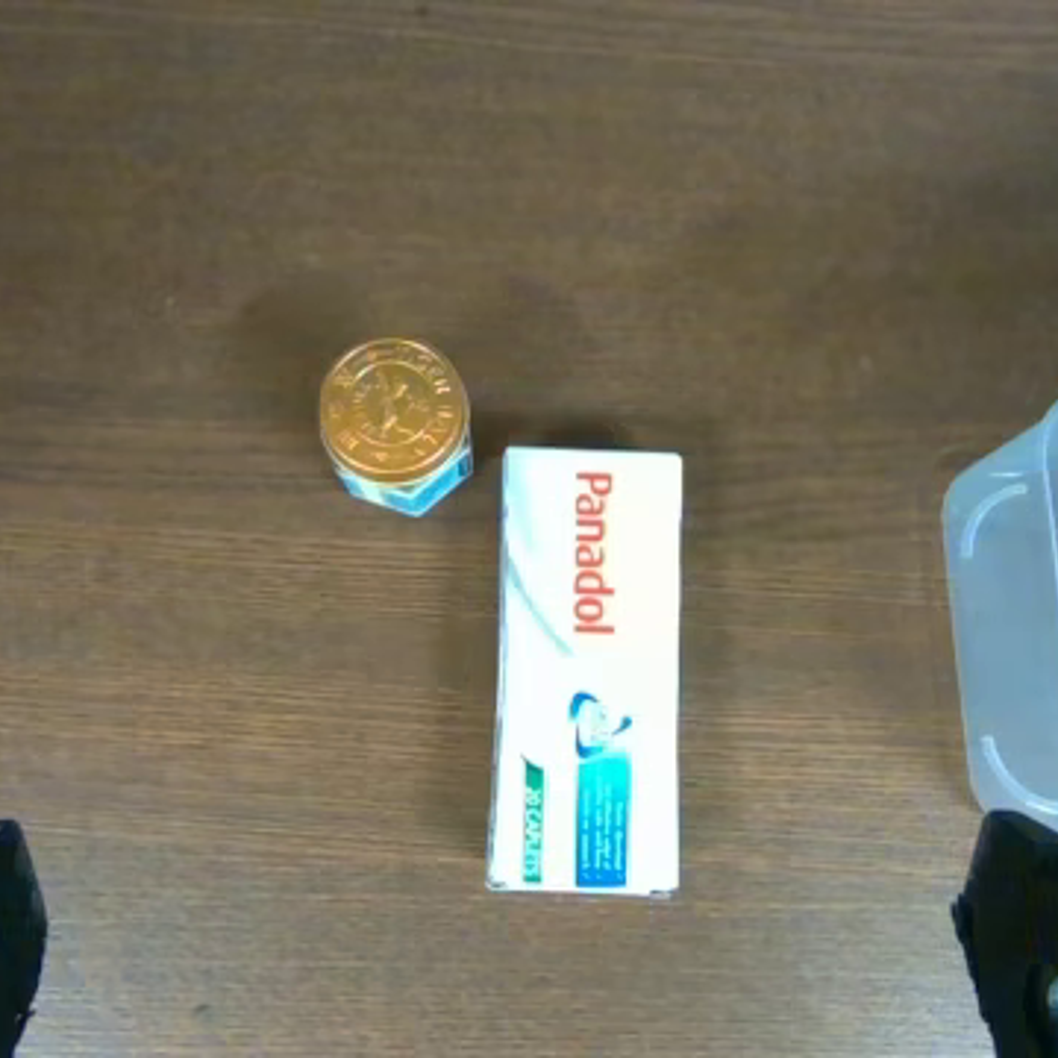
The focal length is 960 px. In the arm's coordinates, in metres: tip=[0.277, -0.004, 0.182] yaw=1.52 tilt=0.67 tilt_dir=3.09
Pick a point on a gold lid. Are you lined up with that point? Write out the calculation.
Gold lid: at (395, 401)
Where the gripper would land if lowered straight down: (506, 791)
Offset right in the image ≈ -0.030 m
Offset up in the image ≈ 0.101 m
Image right, in the arm's axes = (cos(yaw), sin(yaw)) = (cos(1.52), sin(1.52)) = (0.051, 0.999)
Image up, in the arm's axes = (-sin(yaw), cos(yaw)) = (-0.999, 0.051)
Move = offset right * image right + offset up * image up = -0.030 * (0.051, 0.999) + 0.101 * (-0.999, 0.051) = (-0.102, -0.025) m
New position = tip + move = (0.277, -0.004) + (-0.102, -0.025) = (0.175, -0.029) m
Distance to move = sqrt((-0.102)^2 + (-0.025)^2) = 0.105 m
Lined up (within 0.02 m)? 0.105 >= 0.02, so no
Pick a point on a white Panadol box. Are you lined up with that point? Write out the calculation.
White Panadol box: at (583, 818)
Where the gripper would land if lowered straight down: (506, 791)
Offset right in the image ≈ 0.020 m
Offset up in the image ≈ -0.007 m
Image right, in the arm's axes = (cos(yaw), sin(yaw)) = (cos(1.52), sin(1.52)) = (0.051, 0.999)
Image up, in the arm's axes = (-sin(yaw), cos(yaw)) = (-0.999, 0.051)
Move = offset right * image right + offset up * image up = 0.020 * (0.051, 0.999) + (-0.007) * (-0.999, 0.051) = (0.008, 0.020) m
New position = tip + move = (0.277, -0.004) + (0.008, 0.020) = (0.285, 0.016) m
Distance to move = sqrt(0.008^2 + 0.020^2) = 0.022 m
Lined up (within 0.02 m)? 0.022 >= 0.02, so no
